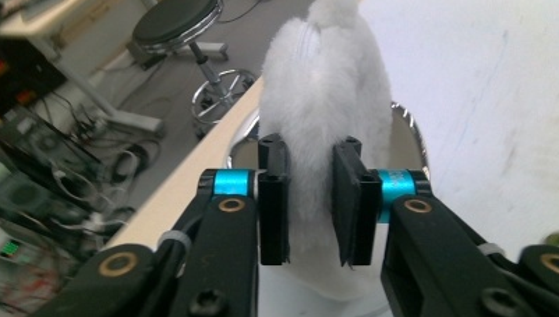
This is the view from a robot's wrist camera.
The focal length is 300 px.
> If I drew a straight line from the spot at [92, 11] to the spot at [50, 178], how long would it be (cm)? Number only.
79.2
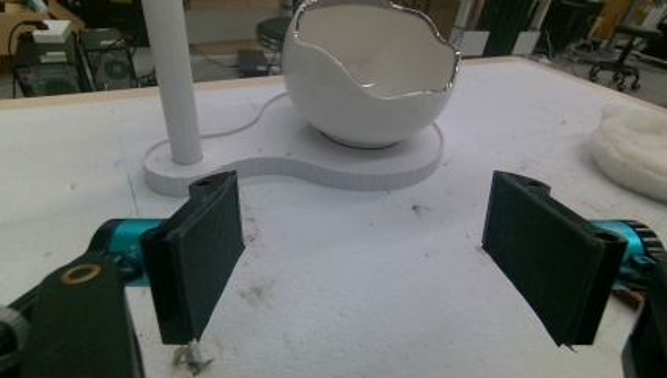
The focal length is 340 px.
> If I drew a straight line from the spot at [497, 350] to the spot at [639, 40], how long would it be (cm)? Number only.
393.2
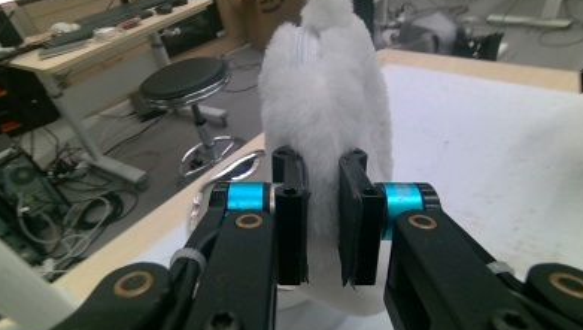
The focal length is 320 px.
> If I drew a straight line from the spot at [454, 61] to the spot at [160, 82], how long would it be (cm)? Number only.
89.0
